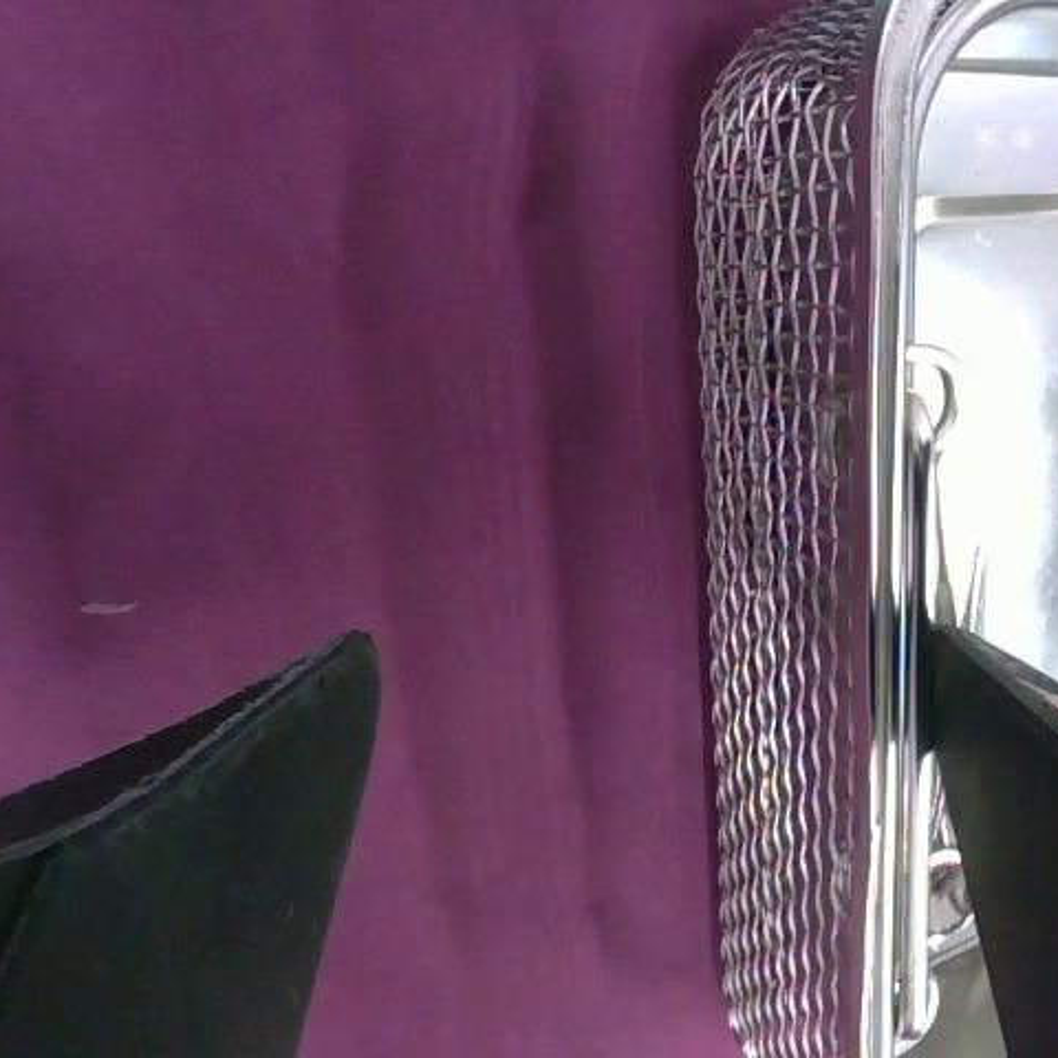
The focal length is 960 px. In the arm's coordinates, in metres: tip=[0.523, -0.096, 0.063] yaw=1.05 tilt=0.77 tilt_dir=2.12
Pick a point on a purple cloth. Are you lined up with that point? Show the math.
Purple cloth: at (201, 276)
Going straight down, the gripper lands at: (556, 582)
Error right in the image ≈ -0.058 m
Error up in the image ≈ 0.058 m
Image right, in the arm's axes = (cos(yaw), sin(yaw)) = (cos(1.05), sin(1.05)) = (0.498, 0.867)
Image up, in the arm's axes = (-sin(yaw), cos(yaw)) = (-0.867, 0.498)
Move = error right * image right + error up * image up = -0.058 * (0.498, 0.867) + 0.058 * (-0.867, 0.498) = (-0.079, -0.021) m
Goal = tip + move = (0.523, -0.096) + (-0.079, -0.021) = (0.444, -0.117) m
Length of the move = sqrt((-0.079)^2 + (-0.021)^2) = 0.082 m
Lined up (within 0.02 m)? 0.082 >= 0.02, so no
